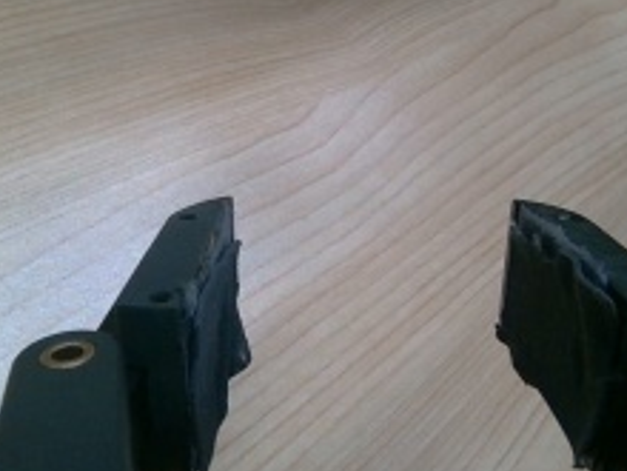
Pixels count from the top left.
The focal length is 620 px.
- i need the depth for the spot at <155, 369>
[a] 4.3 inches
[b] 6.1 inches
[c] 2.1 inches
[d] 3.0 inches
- [d] 3.0 inches
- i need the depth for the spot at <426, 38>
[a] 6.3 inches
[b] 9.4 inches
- [b] 9.4 inches
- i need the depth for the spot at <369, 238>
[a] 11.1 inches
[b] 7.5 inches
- [b] 7.5 inches
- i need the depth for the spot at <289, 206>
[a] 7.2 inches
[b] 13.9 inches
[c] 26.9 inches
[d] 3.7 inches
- [a] 7.2 inches
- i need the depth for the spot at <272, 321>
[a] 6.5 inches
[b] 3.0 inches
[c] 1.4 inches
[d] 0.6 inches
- [a] 6.5 inches
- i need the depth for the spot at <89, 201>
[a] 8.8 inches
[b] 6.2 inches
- [b] 6.2 inches
